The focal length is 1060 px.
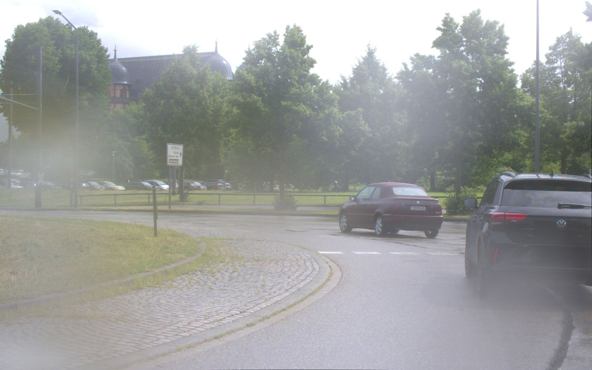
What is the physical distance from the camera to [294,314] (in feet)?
36.2

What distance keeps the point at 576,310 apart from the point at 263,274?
4.46m

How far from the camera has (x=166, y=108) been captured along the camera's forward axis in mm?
65444

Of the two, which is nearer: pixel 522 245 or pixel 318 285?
pixel 522 245

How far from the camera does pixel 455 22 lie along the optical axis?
153ft

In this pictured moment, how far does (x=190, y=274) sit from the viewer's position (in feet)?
46.3

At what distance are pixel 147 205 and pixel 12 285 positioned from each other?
43.6 meters

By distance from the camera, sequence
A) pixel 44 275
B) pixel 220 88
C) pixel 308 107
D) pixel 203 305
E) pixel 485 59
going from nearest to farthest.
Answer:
pixel 203 305 < pixel 44 275 < pixel 485 59 < pixel 308 107 < pixel 220 88

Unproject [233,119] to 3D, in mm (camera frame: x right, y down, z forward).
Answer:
(-3070, -3139, 54013)

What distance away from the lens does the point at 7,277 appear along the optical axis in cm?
1137

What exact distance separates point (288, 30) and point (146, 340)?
1821 inches

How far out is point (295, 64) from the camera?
52382 mm

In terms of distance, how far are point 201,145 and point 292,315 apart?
53.3 meters

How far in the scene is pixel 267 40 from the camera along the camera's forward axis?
53431mm

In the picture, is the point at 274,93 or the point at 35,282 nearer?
the point at 35,282

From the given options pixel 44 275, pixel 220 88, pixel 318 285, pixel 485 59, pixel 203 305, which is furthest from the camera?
pixel 220 88

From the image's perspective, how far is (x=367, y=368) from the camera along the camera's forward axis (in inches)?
314

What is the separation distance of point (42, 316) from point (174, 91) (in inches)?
2186

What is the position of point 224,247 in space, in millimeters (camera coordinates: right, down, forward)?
(-1254, 1171, 18919)

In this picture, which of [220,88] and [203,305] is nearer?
[203,305]

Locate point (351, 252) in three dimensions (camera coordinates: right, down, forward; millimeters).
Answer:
(1088, 1341, 19953)

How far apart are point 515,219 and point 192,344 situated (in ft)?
15.9

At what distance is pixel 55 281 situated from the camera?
11618 mm
